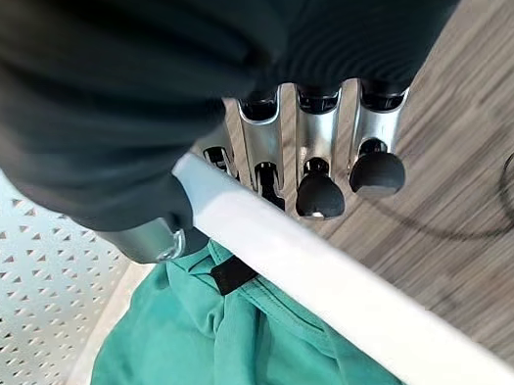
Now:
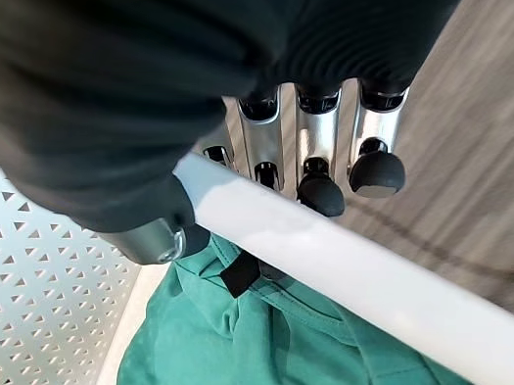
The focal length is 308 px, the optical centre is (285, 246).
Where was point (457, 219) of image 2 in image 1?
hidden
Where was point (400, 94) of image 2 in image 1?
on the gripper
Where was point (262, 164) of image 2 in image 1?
on the gripper
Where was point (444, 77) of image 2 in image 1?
hidden
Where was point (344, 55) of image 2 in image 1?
on the gripper
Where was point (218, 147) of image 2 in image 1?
on the gripper
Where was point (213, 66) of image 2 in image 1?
on the gripper
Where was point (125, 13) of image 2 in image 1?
on the gripper
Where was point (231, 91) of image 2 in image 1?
on the gripper
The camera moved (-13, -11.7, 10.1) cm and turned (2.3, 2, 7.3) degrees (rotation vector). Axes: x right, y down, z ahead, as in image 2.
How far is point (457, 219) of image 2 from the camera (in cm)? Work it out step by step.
Match in image 1: hidden, so can't triangulate
Depth ≈ 61.6 cm
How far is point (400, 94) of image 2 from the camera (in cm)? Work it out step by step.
Match in image 1: it moves with the camera, so can't triangulate
Depth ≈ 10.1 cm
